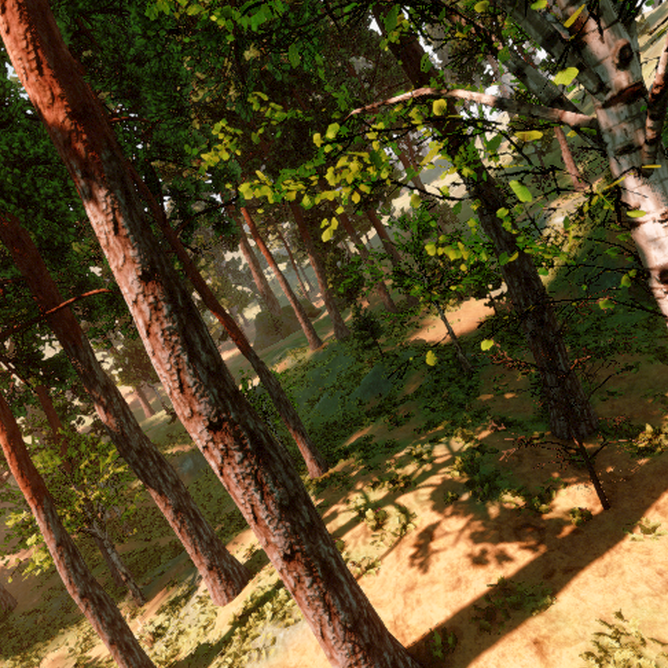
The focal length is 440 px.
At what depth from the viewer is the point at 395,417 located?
19.6 meters

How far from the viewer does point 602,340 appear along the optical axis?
17482 millimetres

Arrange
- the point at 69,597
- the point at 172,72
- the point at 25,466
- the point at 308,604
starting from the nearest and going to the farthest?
the point at 308,604 → the point at 25,466 → the point at 172,72 → the point at 69,597

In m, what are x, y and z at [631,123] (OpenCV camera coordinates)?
(3.32, -2.36, 5.21)

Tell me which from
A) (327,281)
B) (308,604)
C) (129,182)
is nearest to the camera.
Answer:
(129,182)

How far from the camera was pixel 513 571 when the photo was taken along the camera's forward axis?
32.1 feet

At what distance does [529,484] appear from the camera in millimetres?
12213

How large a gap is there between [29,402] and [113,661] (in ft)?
31.3

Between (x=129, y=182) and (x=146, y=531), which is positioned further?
(x=146, y=531)

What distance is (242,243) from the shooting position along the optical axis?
5465cm

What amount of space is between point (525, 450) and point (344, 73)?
95.0 feet

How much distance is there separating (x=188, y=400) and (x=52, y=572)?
25.7 meters

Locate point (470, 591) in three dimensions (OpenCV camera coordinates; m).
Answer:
(2.94, 5.63, 9.64)

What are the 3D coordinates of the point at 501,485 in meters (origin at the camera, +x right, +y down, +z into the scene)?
(4.63, 4.27, 12.52)

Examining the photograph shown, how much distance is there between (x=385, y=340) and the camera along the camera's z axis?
30.6m

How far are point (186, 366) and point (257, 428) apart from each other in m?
1.53

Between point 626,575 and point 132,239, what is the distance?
10.8 metres

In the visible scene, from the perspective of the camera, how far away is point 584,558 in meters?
9.46

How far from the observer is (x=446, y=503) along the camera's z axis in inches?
493

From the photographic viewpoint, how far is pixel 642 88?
202 inches

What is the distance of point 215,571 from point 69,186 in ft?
37.4

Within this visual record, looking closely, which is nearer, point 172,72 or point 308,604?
point 308,604

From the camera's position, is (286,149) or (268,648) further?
(286,149)
